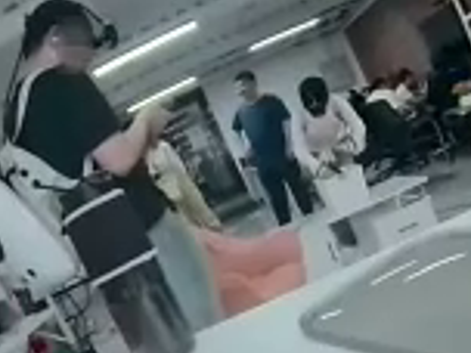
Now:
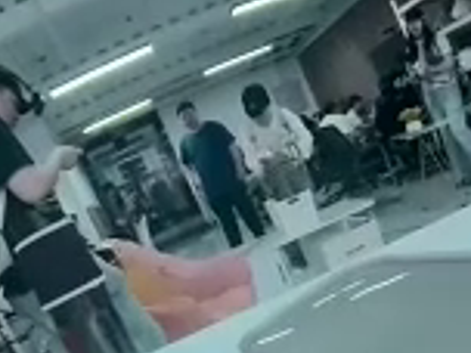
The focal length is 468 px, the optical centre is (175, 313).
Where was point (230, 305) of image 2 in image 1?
[280, 284]
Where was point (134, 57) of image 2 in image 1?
[179, 33]
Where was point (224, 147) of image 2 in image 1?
[278, 121]
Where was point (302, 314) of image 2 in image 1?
[361, 291]
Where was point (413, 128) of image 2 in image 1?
[467, 102]
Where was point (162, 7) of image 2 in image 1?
out of view
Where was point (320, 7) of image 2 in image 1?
out of view
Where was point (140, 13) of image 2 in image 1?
out of view
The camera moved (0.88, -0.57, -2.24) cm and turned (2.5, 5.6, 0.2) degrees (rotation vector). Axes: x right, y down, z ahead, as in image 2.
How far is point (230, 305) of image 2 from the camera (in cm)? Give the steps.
Match in image 1: (280, 284)
Lens distortion: small
Without the rotation = (280, 284) rotated by (-2.5, -5.6, -0.2) degrees = (233, 305)
Disparity in x = 233 - 230 = 3 px, too small to triangulate
Depth by eye ≈ 186.5 cm
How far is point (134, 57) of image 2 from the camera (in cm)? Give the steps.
Match in image 1: (179, 33)
Lens distortion: too large to triangulate
Depth by eye ≈ 445.4 cm
